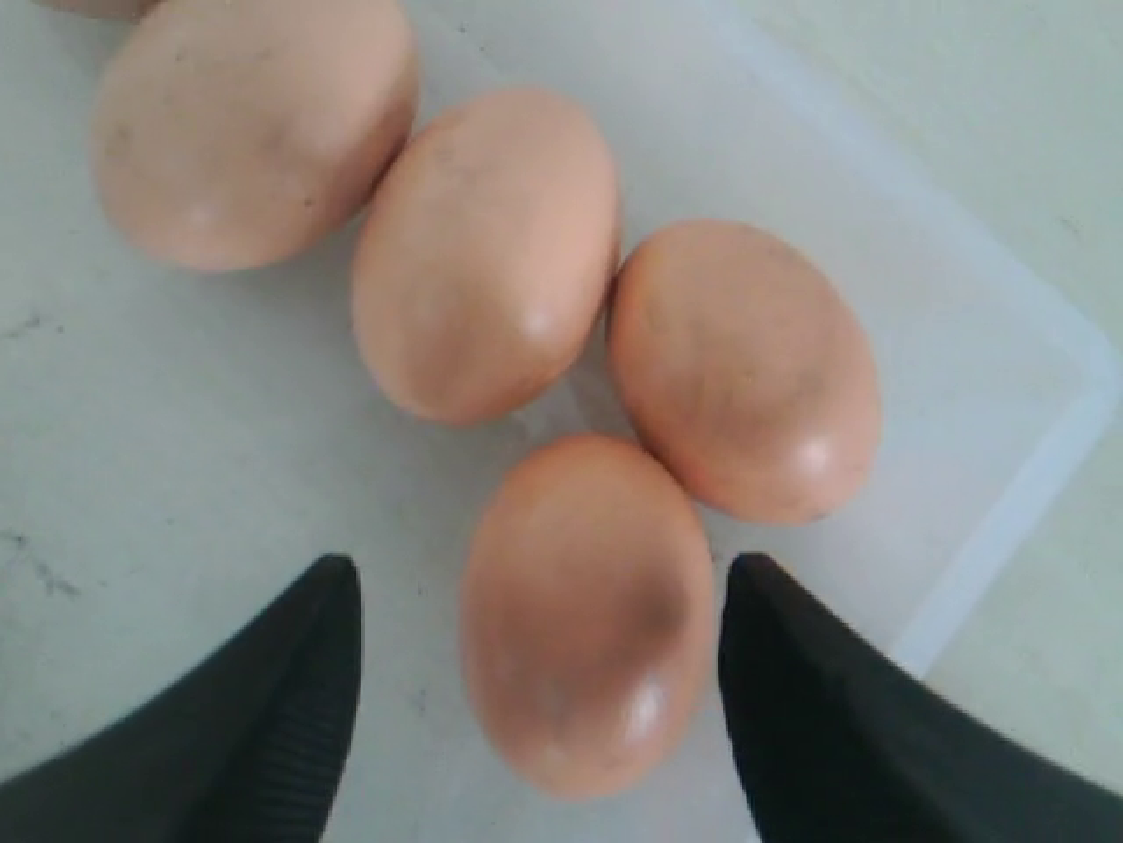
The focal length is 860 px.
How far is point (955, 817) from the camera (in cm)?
6.3
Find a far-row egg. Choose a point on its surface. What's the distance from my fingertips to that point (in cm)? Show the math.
Where the fingertips would meet: pixel (554, 614), depth ≈ 12.0 cm
Far-row egg: pixel (588, 615), depth ≈ 12.6 cm
Forward = object depth − fingertip depth = 12.6 − 12.0 = 0.6 cm
Right of the fingertips ≈ 0.5 cm
Down from the fingertips ≈ 0.2 cm
Distance = √(forward² + right² + down²) = √(0.6² + 0.5² + 0.2²) = 0.8 cm
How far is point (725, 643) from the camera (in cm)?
11.9
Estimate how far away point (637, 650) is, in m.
0.12
